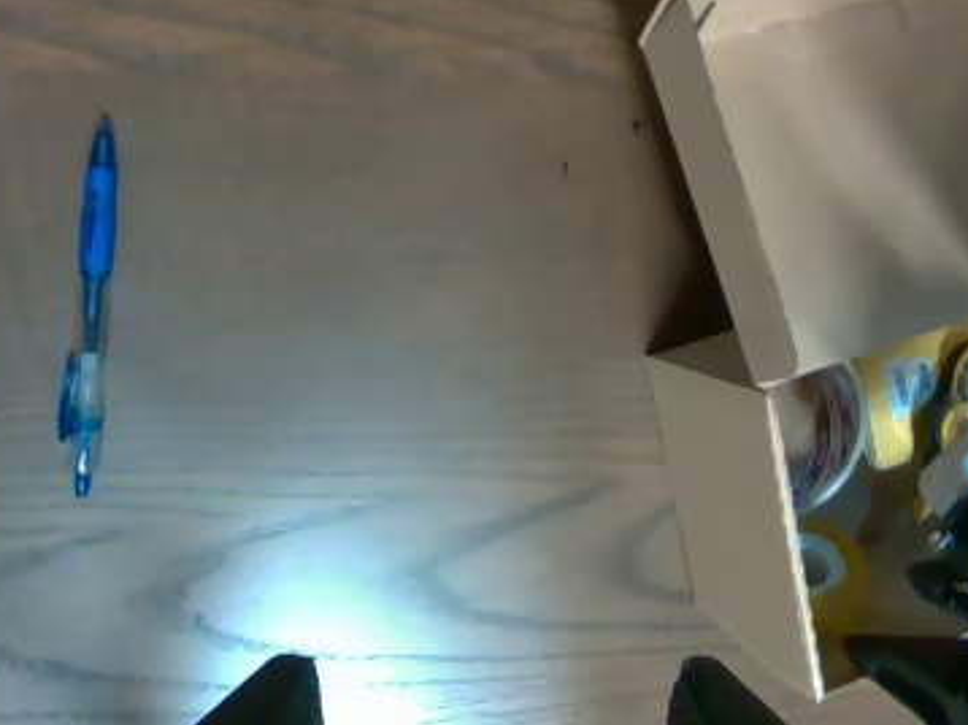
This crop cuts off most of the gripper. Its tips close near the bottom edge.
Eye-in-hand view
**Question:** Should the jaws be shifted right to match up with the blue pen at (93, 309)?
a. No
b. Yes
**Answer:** a.

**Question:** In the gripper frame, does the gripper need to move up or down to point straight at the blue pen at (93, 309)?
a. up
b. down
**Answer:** b.

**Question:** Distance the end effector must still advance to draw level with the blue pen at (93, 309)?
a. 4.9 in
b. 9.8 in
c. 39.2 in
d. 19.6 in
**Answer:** b.

